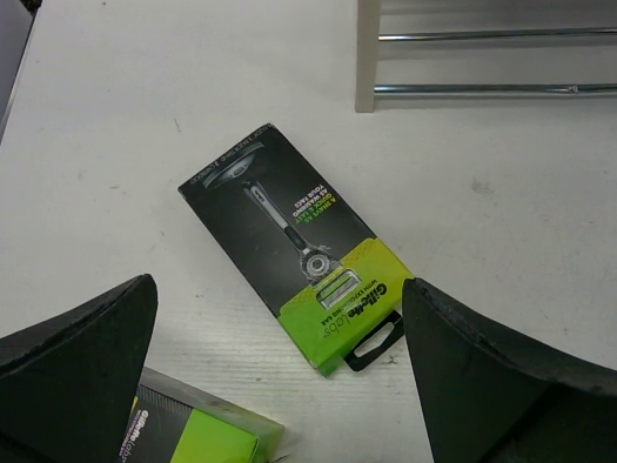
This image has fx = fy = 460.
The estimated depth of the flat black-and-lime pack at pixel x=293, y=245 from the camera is 351 millimetres.
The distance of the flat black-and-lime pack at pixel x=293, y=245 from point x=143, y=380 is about 140 millimetres.
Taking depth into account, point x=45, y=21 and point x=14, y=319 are 348 millimetres apart.
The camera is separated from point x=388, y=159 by 428 millimetres.
